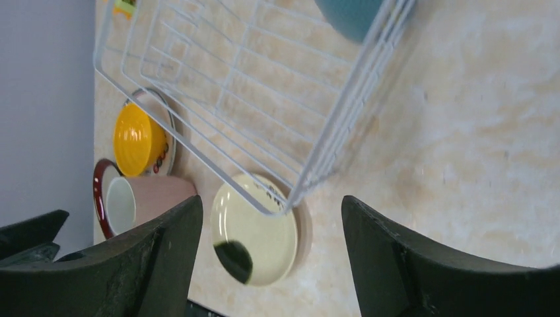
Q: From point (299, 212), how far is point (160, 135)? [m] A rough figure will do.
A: Roughly 0.27 m in a straight line.
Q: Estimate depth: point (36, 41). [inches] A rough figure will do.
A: Close to 25 in.
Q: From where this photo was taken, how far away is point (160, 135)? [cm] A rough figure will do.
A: Maybe 46 cm.
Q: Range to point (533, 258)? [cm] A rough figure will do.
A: Somewhere near 23 cm.
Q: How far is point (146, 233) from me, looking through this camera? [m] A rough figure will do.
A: It's about 0.09 m away.
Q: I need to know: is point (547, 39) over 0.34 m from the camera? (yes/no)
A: no
